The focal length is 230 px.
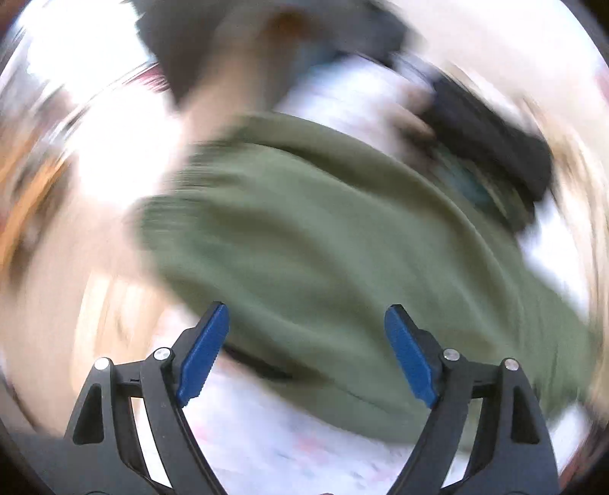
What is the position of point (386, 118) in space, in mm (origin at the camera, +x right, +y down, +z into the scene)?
(125, -200, 307)

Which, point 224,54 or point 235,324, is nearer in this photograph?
point 235,324

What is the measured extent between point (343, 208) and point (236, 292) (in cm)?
10.5

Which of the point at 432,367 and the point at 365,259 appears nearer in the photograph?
the point at 432,367

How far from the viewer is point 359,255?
0.563 feet

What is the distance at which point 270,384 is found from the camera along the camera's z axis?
0.140 meters

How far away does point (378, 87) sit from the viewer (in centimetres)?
36.5

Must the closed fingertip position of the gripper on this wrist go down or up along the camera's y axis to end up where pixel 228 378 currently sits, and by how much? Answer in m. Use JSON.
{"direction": "down", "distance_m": 0.055}

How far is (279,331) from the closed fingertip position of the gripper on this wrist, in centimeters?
2.9

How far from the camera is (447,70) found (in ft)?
2.744

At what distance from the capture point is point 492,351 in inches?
5.78

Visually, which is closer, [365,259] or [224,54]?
[365,259]

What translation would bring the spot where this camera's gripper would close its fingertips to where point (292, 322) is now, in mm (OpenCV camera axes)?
(-8, 15, 21)

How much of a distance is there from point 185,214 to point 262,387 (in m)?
0.149

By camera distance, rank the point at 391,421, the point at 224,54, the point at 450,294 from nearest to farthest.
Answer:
the point at 391,421
the point at 450,294
the point at 224,54

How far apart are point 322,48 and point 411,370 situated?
38.7cm

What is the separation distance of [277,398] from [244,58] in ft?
1.280

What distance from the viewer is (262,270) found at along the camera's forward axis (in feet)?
0.542

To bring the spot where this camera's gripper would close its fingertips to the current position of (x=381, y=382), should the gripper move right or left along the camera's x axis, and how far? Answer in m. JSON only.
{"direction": "right", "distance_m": 0.053}

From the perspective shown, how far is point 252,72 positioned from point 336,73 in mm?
155

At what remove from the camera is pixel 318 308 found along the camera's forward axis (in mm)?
157

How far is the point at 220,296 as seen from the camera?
0.501ft

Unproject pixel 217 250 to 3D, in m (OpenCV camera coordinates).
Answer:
(-0.066, 0.001, 0.170)

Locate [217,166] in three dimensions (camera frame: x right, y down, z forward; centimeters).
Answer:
(-8.2, -7.7, 20.0)

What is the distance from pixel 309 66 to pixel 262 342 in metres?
0.332

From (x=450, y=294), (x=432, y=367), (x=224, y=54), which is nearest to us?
(x=432, y=367)

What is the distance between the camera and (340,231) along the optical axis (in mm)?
177
